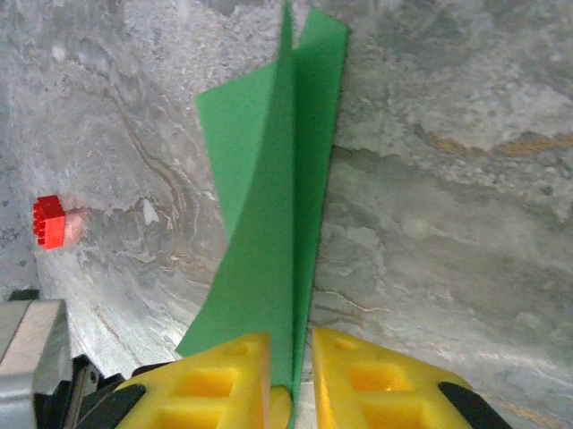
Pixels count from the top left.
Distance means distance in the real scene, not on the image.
As the crow flies, the spot at pixel (132,309) to the spot at pixel (531,358) is 0.293 m.
As the crow flies, the spot at pixel (491,399) to the spot at pixel (343,105) is 0.100 m.
As the crow flies, the spot at pixel (542,204) to the spot at pixel (529,364) is 0.043 m.
Comparing the spot at pixel (542,204) with the spot at pixel (132,309), the object at greater depth is the spot at pixel (132,309).
Between the spot at pixel (343,105) and the spot at pixel (529,364), the one that comes first in depth is the spot at pixel (529,364).
Of the spot at pixel (143,111) and the spot at pixel (491,399), the one farther from the camera is the spot at pixel (143,111).
From the look of it, the spot at pixel (531,358) is 0.091 m from the camera.
